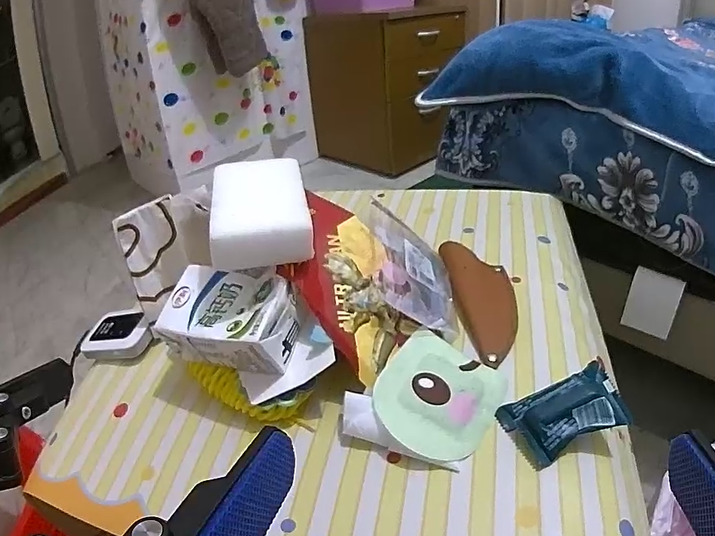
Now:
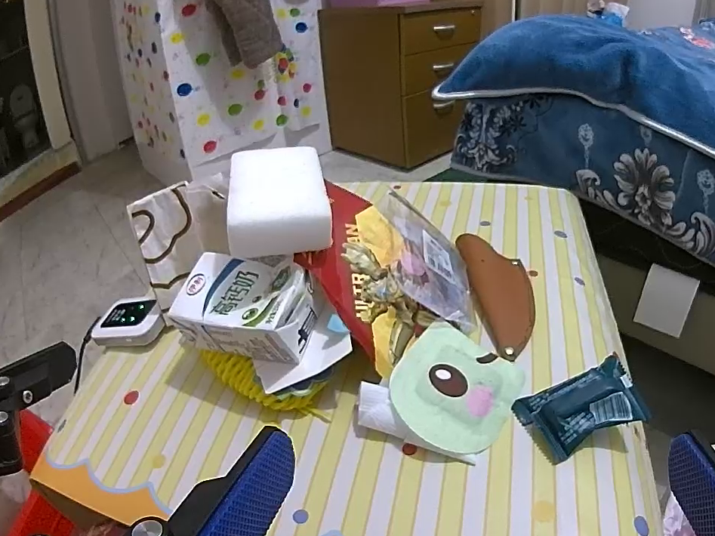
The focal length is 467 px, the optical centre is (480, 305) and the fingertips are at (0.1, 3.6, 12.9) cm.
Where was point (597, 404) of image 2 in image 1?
[580, 410]
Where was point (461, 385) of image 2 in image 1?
[444, 393]
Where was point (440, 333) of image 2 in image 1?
[423, 341]
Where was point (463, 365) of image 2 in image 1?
[445, 373]
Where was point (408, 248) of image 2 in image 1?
[389, 258]
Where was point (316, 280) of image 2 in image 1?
[299, 291]
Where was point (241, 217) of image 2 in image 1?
[224, 231]
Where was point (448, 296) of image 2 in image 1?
[430, 304]
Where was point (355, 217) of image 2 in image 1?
[336, 227]
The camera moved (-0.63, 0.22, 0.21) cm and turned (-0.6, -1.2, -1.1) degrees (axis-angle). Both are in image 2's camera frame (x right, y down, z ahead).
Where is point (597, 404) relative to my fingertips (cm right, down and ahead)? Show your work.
In image 1: (580, 410)
Lens distortion: small
Without the rotation = (580, 410) rotated by (0.6, 1.2, 1.1) degrees = (588, 407)
Parallax in x = 588 - 597 = -9 px, too small to triangulate
Estimated depth ≈ 28.8 cm
Right of the camera ≈ 7.5 cm
Down from the camera ≈ 6.4 cm
From the fingertips = (right, down, depth) - fingertips = (7.5, 6.4, 28.8) - (0.1, 3.6, 12.9) = (7.4, 2.8, 15.9) cm
Between the fingers? no
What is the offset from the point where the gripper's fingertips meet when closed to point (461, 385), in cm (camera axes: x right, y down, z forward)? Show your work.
In image 1: (444, 393)
Lens distortion: small
Without the rotation = (444, 393) rotated by (0.6, 1.2, 1.1) degrees = (452, 387)
Parallax in x = 452 - 461 = -9 px, too small to triangulate
Estimated depth ≈ 30.3 cm
Right of the camera = (x - centre x) · depth / focal length = (461 - 480) · 30.3 / 467 = -1.2 cm
Down from the camera = (y - centre y) · depth / focal length = (385 - 305) · 30.3 / 467 = 5.2 cm
From the fingertips = (right, down, depth) - fingertips = (-1.2, 5.2, 30.3) - (0.1, 3.6, 12.9) = (-1.3, 1.6, 17.4) cm
Between the fingers? no
